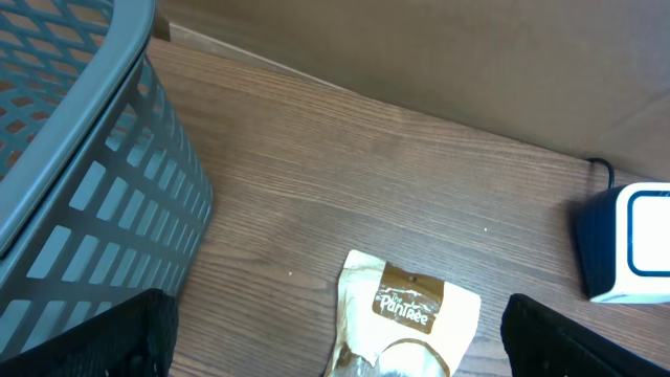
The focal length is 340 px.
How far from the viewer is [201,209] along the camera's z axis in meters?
0.351

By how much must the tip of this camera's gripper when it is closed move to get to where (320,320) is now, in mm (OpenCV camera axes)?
(-16, 111, 278)

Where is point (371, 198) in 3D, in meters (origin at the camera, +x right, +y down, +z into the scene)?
(0.043, 0.011, 0.425)

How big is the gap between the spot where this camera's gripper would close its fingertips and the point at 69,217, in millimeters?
147

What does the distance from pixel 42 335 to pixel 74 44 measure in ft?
0.792

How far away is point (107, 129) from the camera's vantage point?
16.0 centimetres

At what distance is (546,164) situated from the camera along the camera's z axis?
1.458 ft

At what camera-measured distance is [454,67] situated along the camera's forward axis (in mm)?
396

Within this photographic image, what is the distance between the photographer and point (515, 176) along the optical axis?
0.438m

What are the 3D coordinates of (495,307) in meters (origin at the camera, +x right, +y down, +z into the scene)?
(0.180, 0.133, 0.381)

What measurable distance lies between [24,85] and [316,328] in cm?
43.1

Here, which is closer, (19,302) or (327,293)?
(19,302)

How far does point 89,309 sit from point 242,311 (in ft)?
0.616

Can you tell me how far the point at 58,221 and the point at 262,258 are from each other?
0.254 metres

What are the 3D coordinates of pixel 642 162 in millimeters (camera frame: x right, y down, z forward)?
(383, -33, 421)

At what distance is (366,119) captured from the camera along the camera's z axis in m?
0.465

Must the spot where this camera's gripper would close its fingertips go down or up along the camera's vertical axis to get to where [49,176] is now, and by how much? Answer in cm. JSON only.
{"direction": "up", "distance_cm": 3.9}

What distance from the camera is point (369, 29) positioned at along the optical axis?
0.394 meters

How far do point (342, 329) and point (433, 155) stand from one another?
244 mm

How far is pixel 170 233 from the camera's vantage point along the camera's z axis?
0.293 meters

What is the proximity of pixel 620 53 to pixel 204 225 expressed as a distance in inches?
17.62

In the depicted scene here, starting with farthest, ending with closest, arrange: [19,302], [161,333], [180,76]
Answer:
[180,76] > [19,302] > [161,333]

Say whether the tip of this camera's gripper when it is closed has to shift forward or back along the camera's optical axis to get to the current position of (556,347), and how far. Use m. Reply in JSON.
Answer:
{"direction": "back", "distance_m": 0.022}

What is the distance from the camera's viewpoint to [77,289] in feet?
0.621

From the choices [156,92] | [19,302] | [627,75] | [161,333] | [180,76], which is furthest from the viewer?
[180,76]

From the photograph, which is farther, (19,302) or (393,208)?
(393,208)
